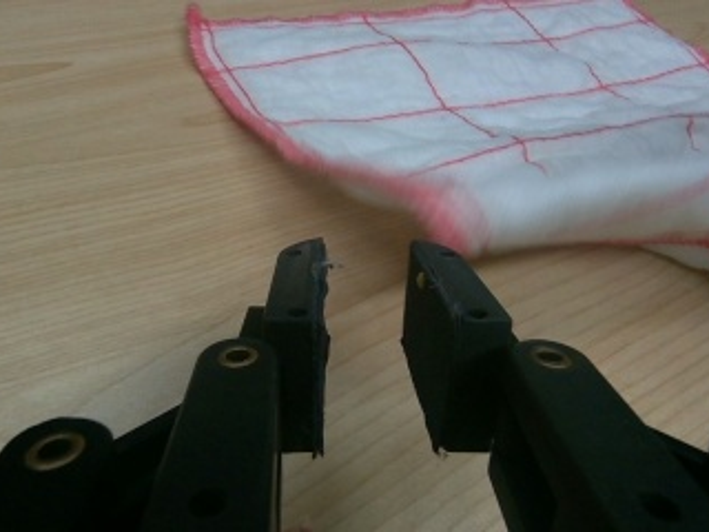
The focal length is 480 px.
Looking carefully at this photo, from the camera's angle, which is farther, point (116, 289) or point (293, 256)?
point (116, 289)

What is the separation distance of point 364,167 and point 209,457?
15.0cm

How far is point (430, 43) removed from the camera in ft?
0.856

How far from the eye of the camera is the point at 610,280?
0.597 feet

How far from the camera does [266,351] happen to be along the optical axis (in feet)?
0.237

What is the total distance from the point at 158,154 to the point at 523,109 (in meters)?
0.170

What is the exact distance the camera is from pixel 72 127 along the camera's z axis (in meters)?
0.181

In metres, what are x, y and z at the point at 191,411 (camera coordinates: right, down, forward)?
(-0.021, 0.018, 0.060)

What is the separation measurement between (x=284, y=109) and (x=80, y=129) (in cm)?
8.3

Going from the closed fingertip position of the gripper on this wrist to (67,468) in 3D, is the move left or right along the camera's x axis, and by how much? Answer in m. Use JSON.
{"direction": "left", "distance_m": 0.035}

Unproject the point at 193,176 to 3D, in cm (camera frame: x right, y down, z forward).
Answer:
(-6.1, -3.4, 17.8)

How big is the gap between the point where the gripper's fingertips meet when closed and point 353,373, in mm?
38

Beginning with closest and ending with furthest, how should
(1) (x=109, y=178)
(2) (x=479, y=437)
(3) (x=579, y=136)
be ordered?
(2) (x=479, y=437)
(1) (x=109, y=178)
(3) (x=579, y=136)

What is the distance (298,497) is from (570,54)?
0.271m

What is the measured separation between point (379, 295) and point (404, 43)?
0.160 m

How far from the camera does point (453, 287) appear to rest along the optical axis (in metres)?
0.086

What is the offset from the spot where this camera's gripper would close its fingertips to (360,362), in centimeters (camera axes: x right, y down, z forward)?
(0.0, 2.2, 3.2)

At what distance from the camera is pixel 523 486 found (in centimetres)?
6.8

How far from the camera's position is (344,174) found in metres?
0.186

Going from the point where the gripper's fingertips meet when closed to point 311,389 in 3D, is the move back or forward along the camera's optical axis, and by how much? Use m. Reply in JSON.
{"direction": "back", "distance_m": 0.035}

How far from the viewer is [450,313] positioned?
79mm

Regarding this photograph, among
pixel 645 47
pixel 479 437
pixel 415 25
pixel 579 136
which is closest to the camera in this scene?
pixel 479 437

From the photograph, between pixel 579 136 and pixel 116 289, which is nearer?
pixel 116 289

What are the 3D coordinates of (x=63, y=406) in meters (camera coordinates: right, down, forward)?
(-0.078, 0.038, 0.123)

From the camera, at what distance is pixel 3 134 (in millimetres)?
174

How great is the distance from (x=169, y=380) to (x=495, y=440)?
0.092 m

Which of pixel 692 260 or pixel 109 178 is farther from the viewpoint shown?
pixel 692 260
